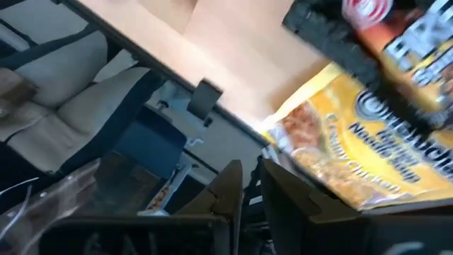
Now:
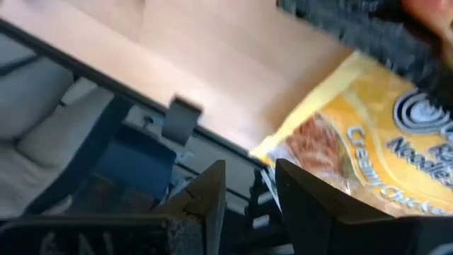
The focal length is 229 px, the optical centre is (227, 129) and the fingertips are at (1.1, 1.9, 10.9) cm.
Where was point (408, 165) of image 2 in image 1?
[363, 145]
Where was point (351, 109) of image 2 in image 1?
[328, 100]
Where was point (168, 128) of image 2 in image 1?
[194, 103]
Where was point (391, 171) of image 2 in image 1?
[353, 149]
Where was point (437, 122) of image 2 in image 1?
[380, 113]
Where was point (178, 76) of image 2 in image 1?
[208, 63]
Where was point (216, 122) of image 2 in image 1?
[231, 103]
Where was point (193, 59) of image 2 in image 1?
[221, 51]
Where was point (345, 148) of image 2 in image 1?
[322, 129]
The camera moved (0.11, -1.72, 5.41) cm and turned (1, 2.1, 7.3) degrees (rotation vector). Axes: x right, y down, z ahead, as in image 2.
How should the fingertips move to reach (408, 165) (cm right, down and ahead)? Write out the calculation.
In image 1: (363, 145)
Lens distortion: small
Without the rotation = (363, 145) rotated by (-1, -2.1, -7.3) degrees = (353, 132)
Disparity in x = 353 - 408 = -55 px
Pixels from centre = 353 - 227 = 126 px
Depth = (focal length × move right - pixels from centre × move ahead) / disparity = (229 × 0.11 - 126 × 5.41) / (-55) = (25.19 - 681.66) / (-55) = -656.47 / (-55) = 11.9 cm
Right of the camera ≈ 9.6 cm
Down from the camera ≈ 1.9 cm
Offset = (right, down, depth) - fingertips = (9.6, 1.9, 11.9) - (1.1, 1.9, 10.9) = (8.5, 0.0, 1.0) cm
Between the fingers? no
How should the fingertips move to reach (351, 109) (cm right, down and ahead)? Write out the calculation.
In image 1: (328, 100)
Lens distortion: small
Without the rotation = (328, 100) rotated by (-1, -2.1, -7.3) degrees = (314, 93)
Disparity in x = 314 - 351 = -37 px
Pixels from centre = 314 - 227 = 87 px
Depth = (focal length × move right - pixels from centre × move ahead) / disparity = (229 × 0.11 - 87 × 5.41) / (-37) = (25.19 - 470.67) / (-37) = -445.48 / (-37) = 12.0 cm
Right of the camera = (x - centre x) × depth / focal length = (351 - 227) × 12.0 / 229 = 6.5 cm
Down from the camera = (y - centre y) × depth / focal length = (109 - 129) × 12.0 / 229 = -1.0 cm
Offset = (right, down, depth) - fingertips = (6.5, -1.0, 12.0) - (1.1, 1.9, 10.9) = (5.4, -2.9, 1.1) cm
Between the fingers? no
